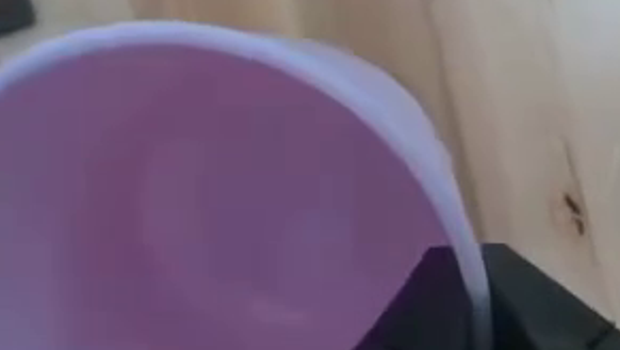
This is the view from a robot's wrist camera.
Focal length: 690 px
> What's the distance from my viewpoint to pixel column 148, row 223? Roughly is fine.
About 14 cm.
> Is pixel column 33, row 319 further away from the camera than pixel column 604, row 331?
Yes
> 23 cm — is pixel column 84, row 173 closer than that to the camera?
Yes
